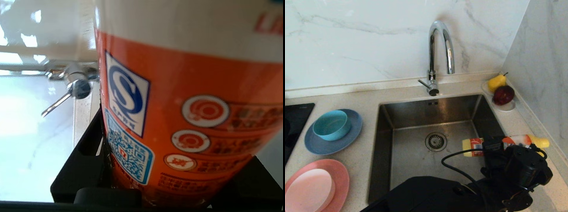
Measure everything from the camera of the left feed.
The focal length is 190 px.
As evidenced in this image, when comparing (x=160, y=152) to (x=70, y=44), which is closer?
(x=160, y=152)

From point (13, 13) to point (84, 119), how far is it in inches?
12.18

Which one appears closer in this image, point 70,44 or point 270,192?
point 270,192

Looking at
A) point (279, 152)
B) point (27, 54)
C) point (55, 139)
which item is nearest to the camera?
point (279, 152)

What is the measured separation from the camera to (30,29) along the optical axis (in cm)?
38.8

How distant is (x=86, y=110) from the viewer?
0.553 metres

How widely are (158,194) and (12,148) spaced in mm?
596

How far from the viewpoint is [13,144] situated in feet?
1.725

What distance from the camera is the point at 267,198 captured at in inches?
2.53

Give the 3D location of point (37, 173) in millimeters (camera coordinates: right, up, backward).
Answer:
(-342, -222, -620)

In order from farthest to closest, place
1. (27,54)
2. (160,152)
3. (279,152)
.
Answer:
1. (27,54)
2. (279,152)
3. (160,152)

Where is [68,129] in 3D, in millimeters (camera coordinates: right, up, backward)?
(-220, -70, -573)

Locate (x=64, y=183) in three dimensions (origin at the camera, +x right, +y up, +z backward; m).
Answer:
(-0.027, -0.027, -0.066)

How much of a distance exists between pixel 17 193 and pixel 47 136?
0.854 ft

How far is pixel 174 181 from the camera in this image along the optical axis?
2.51 inches

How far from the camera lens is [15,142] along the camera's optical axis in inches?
20.66

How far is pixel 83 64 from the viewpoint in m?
0.419

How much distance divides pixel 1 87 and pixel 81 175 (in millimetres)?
472

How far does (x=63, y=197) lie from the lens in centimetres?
6.4

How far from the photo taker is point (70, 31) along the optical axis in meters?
0.416

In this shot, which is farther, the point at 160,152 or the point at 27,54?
the point at 27,54

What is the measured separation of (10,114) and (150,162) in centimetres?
52.9
